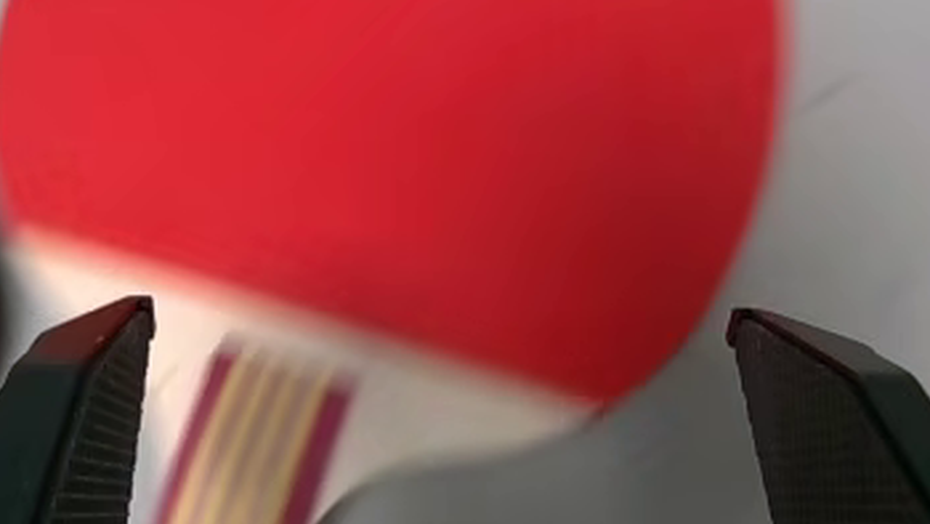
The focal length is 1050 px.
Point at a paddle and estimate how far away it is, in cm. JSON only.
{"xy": [381, 33], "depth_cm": 22.5}
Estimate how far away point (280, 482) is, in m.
0.208
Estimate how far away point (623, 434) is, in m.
0.210
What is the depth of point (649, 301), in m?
0.213
